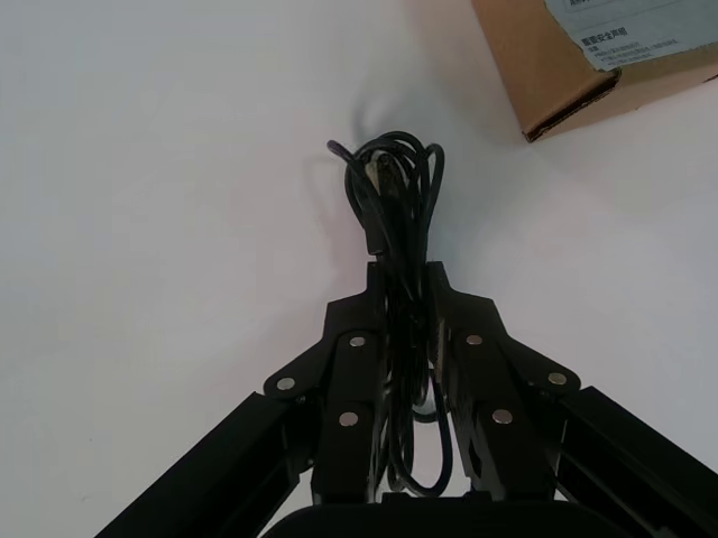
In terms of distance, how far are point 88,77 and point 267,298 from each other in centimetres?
9.3

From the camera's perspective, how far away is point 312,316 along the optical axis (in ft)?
0.562

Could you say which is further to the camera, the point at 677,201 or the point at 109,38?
the point at 677,201

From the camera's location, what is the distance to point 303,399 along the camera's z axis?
0.317ft

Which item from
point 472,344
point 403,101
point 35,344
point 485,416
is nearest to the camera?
point 485,416

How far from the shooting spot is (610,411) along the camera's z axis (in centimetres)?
8.8

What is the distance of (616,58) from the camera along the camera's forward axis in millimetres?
206

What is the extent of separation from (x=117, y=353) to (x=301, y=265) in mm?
65

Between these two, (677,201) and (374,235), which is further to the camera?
(677,201)

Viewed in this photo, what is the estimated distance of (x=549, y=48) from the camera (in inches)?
6.40

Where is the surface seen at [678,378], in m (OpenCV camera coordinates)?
(0.138, 0.047, 0.204)

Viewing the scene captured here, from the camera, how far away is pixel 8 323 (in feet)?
0.492

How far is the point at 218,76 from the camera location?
0.172m

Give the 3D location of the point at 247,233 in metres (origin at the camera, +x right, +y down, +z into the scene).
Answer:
(-0.038, -0.012, 0.169)

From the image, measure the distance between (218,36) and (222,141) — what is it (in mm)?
38

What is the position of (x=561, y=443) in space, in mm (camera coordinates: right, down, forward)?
(39, 34, 93)

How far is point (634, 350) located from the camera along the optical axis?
0.201m

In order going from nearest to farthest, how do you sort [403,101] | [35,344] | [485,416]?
[485,416]
[35,344]
[403,101]

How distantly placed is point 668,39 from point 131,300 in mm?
247

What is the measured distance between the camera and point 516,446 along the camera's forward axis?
0.080 meters

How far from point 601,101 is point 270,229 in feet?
0.400

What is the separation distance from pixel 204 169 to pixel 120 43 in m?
0.050
